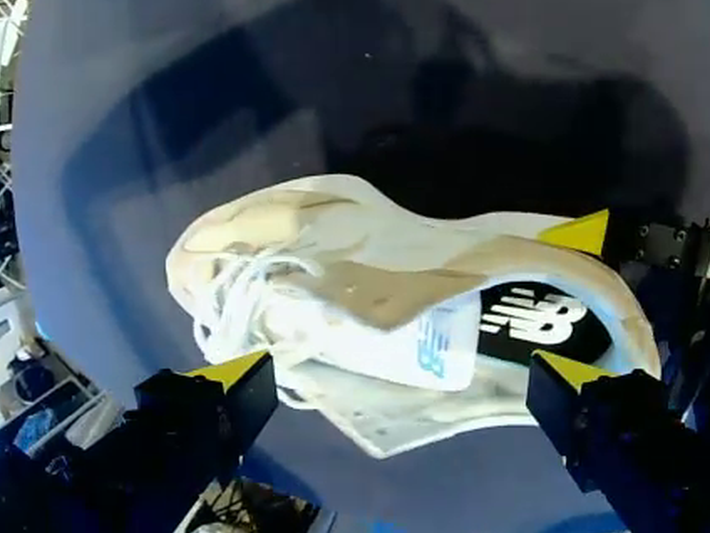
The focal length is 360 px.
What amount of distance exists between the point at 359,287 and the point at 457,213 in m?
0.106

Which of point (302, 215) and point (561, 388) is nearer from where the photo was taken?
point (561, 388)

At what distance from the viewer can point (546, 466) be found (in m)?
0.253

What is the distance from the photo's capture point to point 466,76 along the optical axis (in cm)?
17.6

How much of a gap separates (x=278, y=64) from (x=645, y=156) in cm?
24.8

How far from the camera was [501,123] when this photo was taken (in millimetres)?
179

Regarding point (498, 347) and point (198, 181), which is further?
point (198, 181)

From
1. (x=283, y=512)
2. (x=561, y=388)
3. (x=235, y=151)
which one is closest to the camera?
(x=561, y=388)

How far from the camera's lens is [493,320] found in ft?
0.599

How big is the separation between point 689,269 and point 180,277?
28.3cm

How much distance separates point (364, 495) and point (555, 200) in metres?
0.347

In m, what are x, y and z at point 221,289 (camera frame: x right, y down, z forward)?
(-0.069, 0.013, 0.176)

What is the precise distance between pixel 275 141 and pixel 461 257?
157mm

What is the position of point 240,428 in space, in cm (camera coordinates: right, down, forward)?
(-3.3, 4.6, 8.9)

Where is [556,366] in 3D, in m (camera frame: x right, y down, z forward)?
(0.058, 0.032, 0.090)

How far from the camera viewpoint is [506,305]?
0.179m

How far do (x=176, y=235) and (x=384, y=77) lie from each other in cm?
21.8

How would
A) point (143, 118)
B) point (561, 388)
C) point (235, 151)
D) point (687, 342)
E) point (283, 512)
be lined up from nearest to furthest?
point (561, 388) → point (687, 342) → point (235, 151) → point (143, 118) → point (283, 512)

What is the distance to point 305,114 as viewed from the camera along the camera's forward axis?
0.214 meters

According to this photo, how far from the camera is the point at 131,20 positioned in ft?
0.768

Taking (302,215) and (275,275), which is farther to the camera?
(302,215)

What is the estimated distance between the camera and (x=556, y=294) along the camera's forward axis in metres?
0.167

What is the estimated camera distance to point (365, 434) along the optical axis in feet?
0.440
